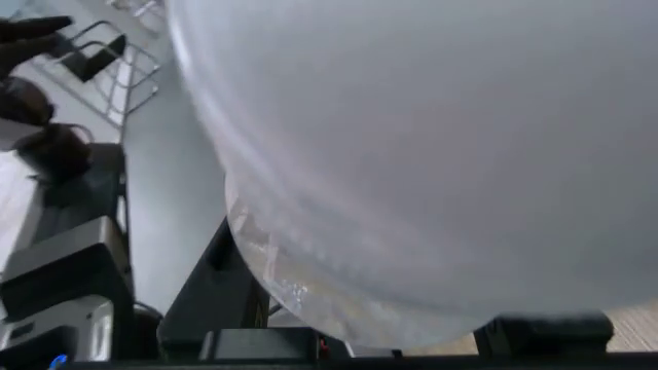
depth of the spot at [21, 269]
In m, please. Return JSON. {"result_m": 0.497}
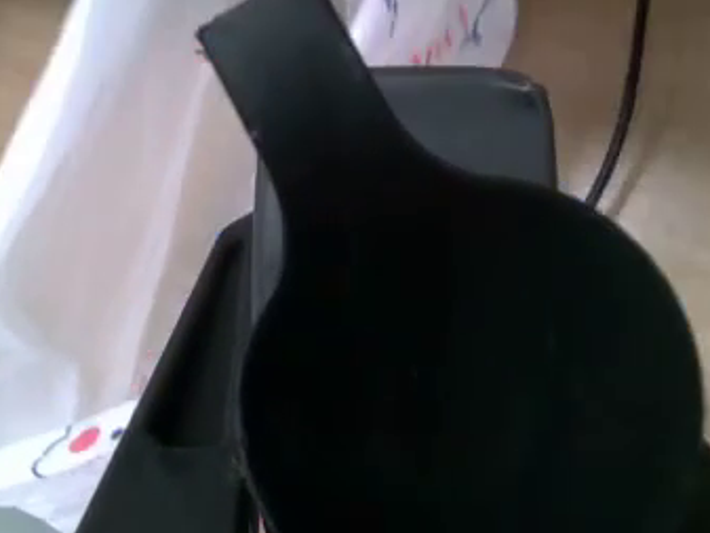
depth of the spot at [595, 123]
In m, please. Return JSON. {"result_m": 0.270}
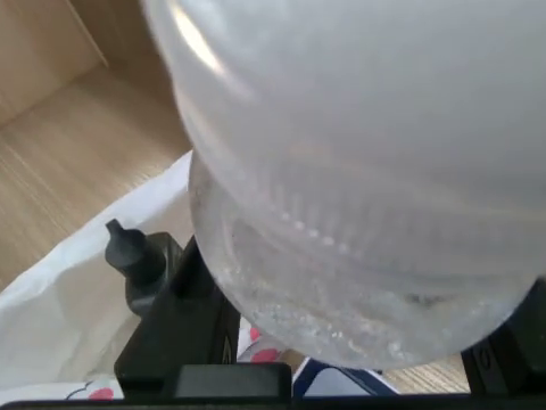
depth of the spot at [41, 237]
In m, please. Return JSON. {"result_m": 0.436}
